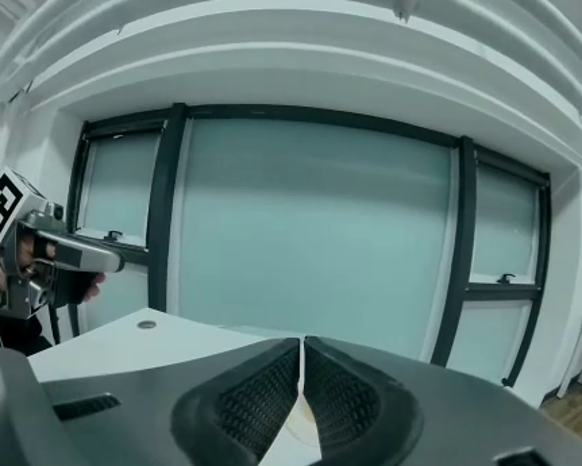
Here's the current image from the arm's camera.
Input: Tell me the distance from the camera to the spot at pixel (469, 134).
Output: It's 868 mm away.
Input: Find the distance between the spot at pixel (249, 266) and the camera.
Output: Around 1092 mm.
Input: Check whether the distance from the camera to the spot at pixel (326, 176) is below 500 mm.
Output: nope
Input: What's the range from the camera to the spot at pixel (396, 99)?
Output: The camera is 789 mm from the spot at pixel (396, 99).
